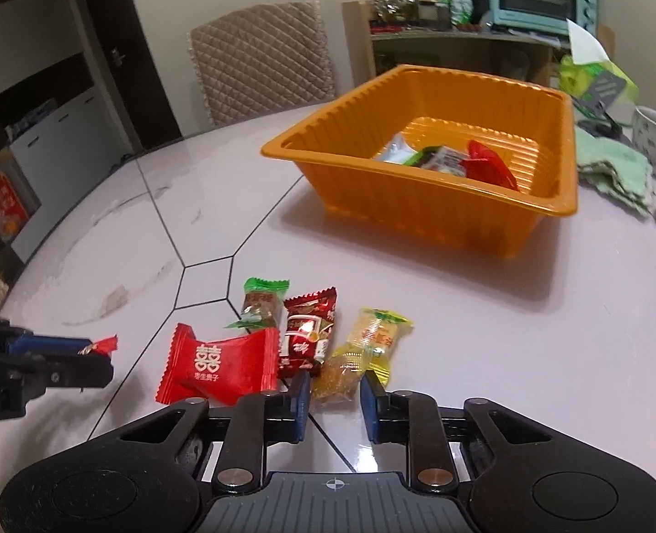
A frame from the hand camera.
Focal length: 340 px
(1) Are the camera and pixel <520, 119> separated by more than 10 cm? (yes/no)
Solution: yes
(2) How long would a straight line from pixel <584, 66> to pixel <281, 99> be? No need to be exact. Tell me briefly.
Solution: The vector from pixel <584, 66> to pixel <281, 99> has a length of 89 cm.
(3) Tell me how far it is between pixel <289, 236> and pixel <520, 119>. No need to be exact. Tell me briefly.
Solution: The actual distance between pixel <289, 236> and pixel <520, 119> is close to 30 cm.
(4) Looking at this photo, what's the depth of pixel <413, 350>? No need to be exact. Tell me briefly.
Solution: The estimated depth of pixel <413, 350> from the camera is 18 cm.
